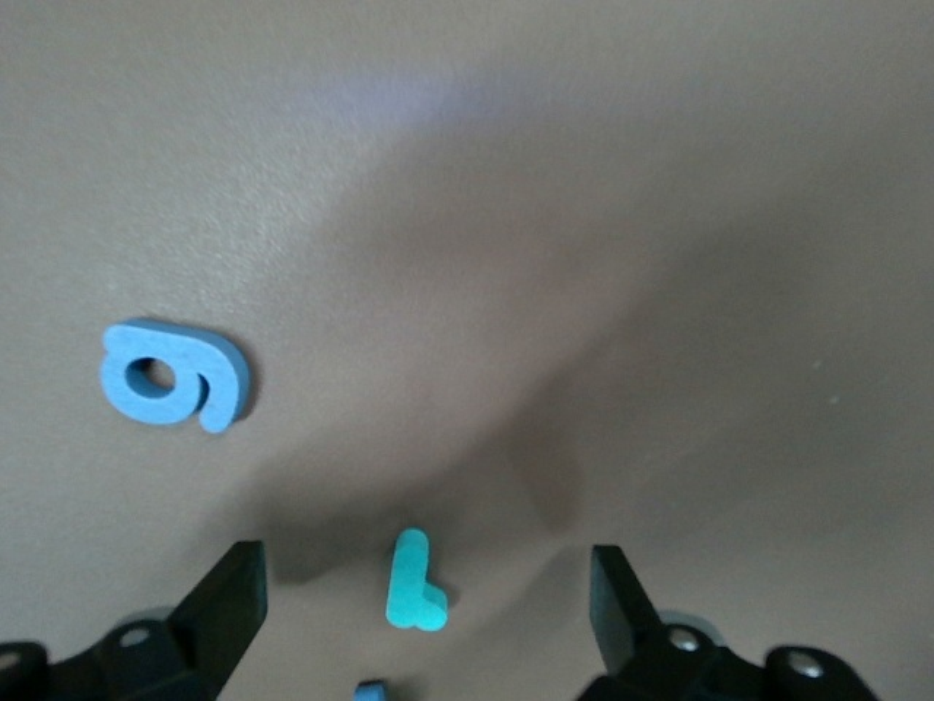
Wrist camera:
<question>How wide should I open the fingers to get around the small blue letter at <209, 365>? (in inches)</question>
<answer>1.0 inches</answer>
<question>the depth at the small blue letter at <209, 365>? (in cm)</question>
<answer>13.5 centimeters</answer>
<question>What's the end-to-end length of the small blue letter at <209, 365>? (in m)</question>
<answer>0.034 meters</answer>
